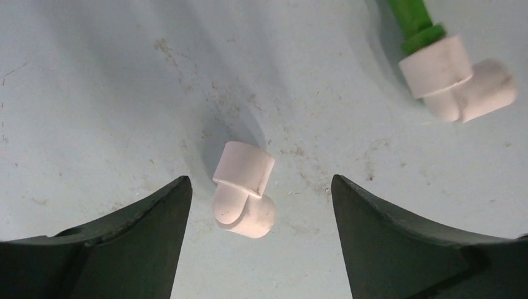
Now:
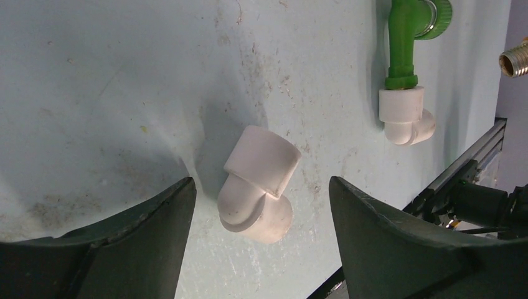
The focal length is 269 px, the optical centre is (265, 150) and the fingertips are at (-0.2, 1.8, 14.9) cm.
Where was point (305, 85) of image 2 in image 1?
[277, 94]
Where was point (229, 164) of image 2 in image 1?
[216, 175]
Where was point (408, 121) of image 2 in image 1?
[440, 88]
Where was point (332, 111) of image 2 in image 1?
[324, 107]
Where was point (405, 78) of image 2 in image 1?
[418, 35]
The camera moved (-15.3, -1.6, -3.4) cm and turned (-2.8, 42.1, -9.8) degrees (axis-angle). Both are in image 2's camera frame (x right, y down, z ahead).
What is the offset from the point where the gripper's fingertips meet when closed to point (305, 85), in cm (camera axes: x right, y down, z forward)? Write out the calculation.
Same point in image 1: (277, 94)
Lens distortion: small
Without the rotation = (277, 94) rotated by (2.8, -42.1, 9.8) degrees = (59, 45)
Parallax in x = 59 − 305 = -246 px
Pixels from centre = 59 − 265 = -206 px
Depth = (focal length × move right − pixels from centre × move ahead) ÷ parallax = (269 × (-15.3) − (-206) × (-3.4)) ÷ (-246) = (-4115.7 − 700.4) ÷ (-246) = -4816.1 ÷ (-246) = 19.6 cm
Right of the camera = (x − centre x) × depth ÷ focal length = (305 − 265) × 19.6 ÷ 269 = 2.9 cm
Down from the camera = (y − centre y) × depth ÷ focal length = (85 − 150) × 19.6 ÷ 269 = -4.7 cm
From the fingertips = (right, down, depth) − fingertips = (2.9, -4.7, 19.6) − (-0.2, 1.8, 14.9) = (3.1, -6.5, 4.7) cm
Between the fingers? no
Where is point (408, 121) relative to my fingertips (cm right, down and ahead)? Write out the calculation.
Same point in image 1: (440, 88)
Lens distortion: small
Without the rotation = (440, 88) rotated by (2.8, -42.1, 9.8) degrees = (231, 95)
Parallax in x = 231 − 408 = -177 px
Pixels from centre = 231 − 265 = -34 px
Depth = (focal length × move right − pixels from centre × move ahead) ÷ parallax = (269 × (-15.3) − (-34) × (-3.4)) ÷ (-177) = (-4115.7 − 115.6) ÷ (-177) = -4231.3 ÷ (-177) = 23.9 cm
Right of the camera = (x − centre x) × depth ÷ focal length = (408 − 265) × 23.9 ÷ 269 = 12.7 cm
Down from the camera = (y − centre y) × depth ÷ focal length = (121 − 150) × 23.9 ÷ 269 = -2.6 cm
From the fingertips = (right, down, depth) − fingertips = (12.7, -2.6, 23.9) − (-0.2, 1.8, 14.9) = (12.9, -4.4, 9.0) cm
Between the fingers? no
